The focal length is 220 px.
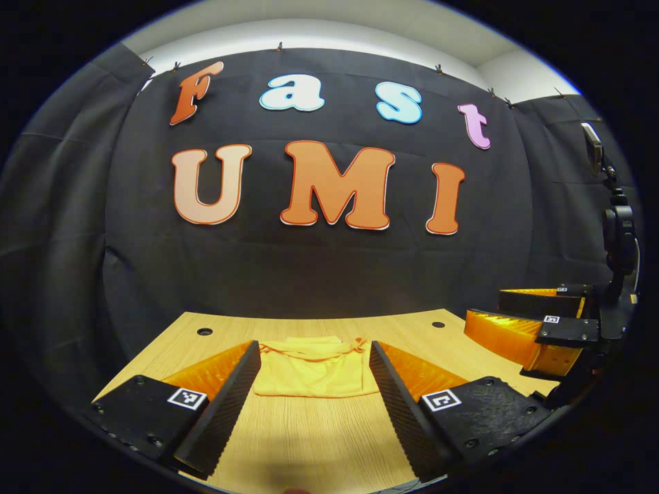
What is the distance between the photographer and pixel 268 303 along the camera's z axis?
2.547 feet

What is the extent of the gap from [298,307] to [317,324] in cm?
10.5

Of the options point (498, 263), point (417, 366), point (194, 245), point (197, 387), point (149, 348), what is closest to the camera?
point (197, 387)

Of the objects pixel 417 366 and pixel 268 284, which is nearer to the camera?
pixel 417 366

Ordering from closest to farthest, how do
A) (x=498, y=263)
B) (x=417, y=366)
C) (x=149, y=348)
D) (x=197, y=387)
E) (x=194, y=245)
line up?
(x=197, y=387) < (x=417, y=366) < (x=149, y=348) < (x=194, y=245) < (x=498, y=263)

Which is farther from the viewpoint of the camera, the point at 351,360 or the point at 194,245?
the point at 194,245

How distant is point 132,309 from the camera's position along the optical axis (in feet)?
1.911

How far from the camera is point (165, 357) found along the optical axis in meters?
0.416

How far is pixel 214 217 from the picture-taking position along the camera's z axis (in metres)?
0.683

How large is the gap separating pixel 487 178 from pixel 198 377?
1.170 m

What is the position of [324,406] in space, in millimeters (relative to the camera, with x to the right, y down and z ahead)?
(-4, 377, 343)

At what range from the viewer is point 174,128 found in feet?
1.955

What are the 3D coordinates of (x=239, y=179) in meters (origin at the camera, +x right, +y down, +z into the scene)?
(-0.304, -0.266, 0.677)

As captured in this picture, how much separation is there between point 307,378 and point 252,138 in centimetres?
86.1

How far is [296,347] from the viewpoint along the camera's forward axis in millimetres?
586

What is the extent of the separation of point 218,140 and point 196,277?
0.590 meters

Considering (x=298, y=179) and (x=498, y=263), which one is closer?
(x=298, y=179)

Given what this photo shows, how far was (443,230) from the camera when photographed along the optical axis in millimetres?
804

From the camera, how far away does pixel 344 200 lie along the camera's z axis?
0.726 metres

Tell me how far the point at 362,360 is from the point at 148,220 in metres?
0.925

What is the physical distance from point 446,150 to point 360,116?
390 mm

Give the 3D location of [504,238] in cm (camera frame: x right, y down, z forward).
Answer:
(89.4, -5.6, 85.9)

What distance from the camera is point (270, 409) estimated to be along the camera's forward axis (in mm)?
320
